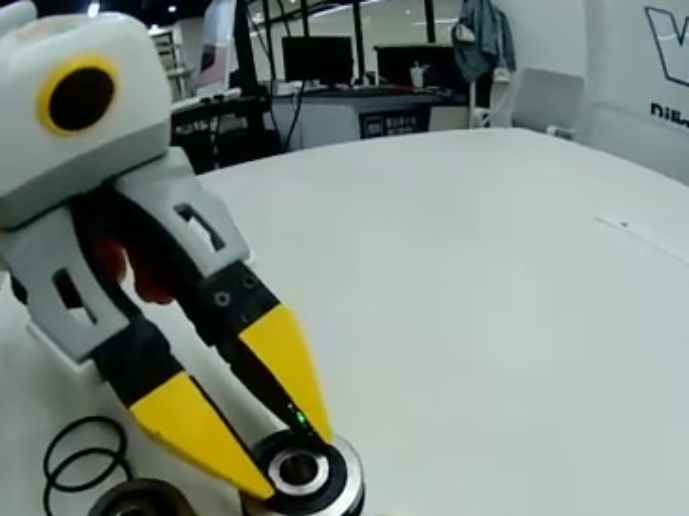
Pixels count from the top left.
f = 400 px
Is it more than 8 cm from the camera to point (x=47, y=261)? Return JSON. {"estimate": true}
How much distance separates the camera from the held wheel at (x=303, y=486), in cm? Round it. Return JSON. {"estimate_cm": 11}
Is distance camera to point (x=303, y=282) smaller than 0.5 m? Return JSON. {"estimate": true}
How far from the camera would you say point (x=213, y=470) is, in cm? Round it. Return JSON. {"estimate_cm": 10}
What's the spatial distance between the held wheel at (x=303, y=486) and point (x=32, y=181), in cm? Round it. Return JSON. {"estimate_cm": 13}
